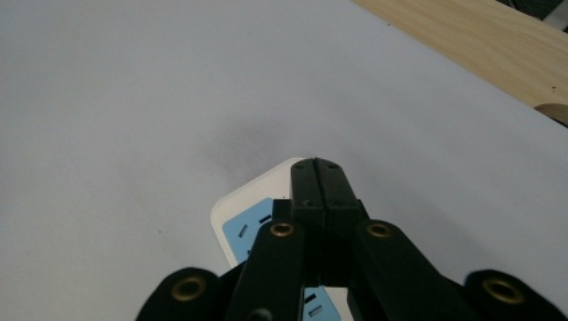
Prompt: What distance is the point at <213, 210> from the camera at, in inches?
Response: 6.9in

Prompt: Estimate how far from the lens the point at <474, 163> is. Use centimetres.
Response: 18.9cm

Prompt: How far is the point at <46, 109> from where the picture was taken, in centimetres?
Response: 27.0cm

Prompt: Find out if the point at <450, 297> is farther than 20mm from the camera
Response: yes

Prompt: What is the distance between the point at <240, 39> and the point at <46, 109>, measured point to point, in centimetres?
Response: 19.3cm

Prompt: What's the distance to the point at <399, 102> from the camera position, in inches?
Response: 8.4in

